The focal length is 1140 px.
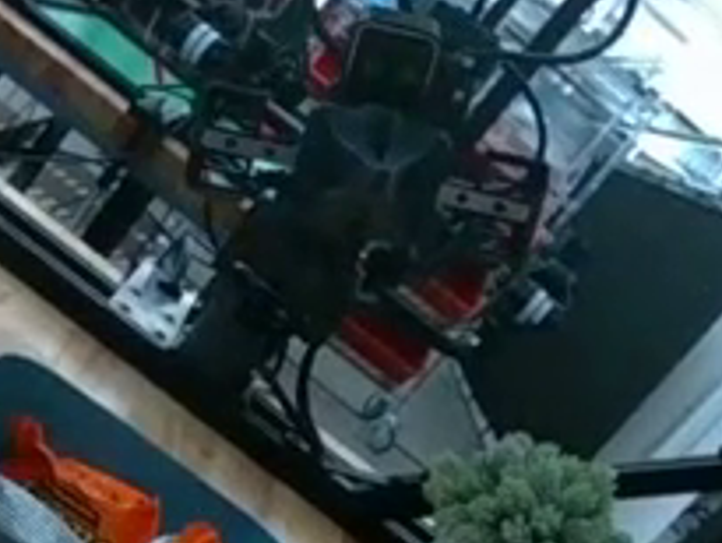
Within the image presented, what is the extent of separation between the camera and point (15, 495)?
0.417 m

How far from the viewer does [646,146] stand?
4946mm

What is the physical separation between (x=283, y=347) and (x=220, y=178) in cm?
19.8

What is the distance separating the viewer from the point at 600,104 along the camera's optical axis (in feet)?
16.474

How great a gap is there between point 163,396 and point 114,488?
0.927 ft

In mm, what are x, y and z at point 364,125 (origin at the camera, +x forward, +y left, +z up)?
(603, 0, 73)

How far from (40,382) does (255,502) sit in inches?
9.83

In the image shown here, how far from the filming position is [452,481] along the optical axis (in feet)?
2.308

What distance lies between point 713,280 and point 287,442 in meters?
4.444

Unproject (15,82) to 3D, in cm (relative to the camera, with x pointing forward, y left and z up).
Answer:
(179.9, 54.5, 29.5)

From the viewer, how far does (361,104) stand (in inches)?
24.43

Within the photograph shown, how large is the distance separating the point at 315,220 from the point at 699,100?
456.6 centimetres

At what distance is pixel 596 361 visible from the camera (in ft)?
16.491

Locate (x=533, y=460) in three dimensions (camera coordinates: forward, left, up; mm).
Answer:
(694, -103, -114)

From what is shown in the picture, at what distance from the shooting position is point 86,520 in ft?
1.465

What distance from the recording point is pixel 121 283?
32.76 inches

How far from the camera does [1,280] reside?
2.349ft

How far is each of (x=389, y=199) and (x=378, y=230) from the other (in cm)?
1.6
